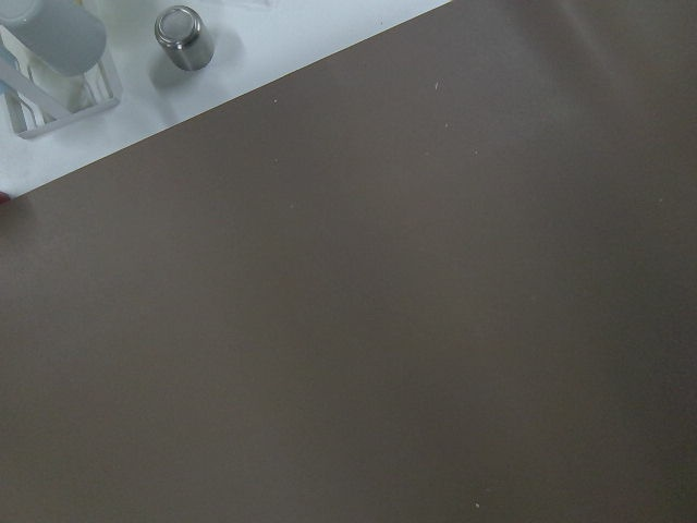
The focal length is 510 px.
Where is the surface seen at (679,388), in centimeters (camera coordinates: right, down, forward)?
(29.8, 11.2, 45.5)

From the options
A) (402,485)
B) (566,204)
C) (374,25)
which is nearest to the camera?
(402,485)

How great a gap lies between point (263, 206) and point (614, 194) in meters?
0.337

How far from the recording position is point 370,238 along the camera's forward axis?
483mm

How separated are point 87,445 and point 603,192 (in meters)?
0.537

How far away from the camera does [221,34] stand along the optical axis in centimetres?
61.6

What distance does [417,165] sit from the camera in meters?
0.492

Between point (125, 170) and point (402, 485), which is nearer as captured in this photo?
point (402, 485)

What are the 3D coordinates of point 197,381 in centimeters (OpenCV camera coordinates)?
(-14.0, 10.9, 46.9)

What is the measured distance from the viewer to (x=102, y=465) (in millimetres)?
461

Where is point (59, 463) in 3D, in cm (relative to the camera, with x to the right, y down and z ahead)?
(-26.5, 18.2, 46.2)

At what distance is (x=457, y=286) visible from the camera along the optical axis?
0.474 metres

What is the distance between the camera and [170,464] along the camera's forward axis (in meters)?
0.459

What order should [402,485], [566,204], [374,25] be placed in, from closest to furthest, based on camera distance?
[402,485] → [566,204] → [374,25]

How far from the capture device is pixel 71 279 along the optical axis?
487 millimetres

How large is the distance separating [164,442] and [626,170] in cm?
50.3

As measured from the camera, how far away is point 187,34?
0.575m

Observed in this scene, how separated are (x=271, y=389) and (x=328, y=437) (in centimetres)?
6.7

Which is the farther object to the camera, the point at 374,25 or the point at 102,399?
the point at 374,25

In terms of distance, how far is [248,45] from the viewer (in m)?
0.612

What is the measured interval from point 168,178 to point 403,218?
234 mm

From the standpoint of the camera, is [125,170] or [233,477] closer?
[233,477]

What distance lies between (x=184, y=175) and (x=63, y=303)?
167 mm
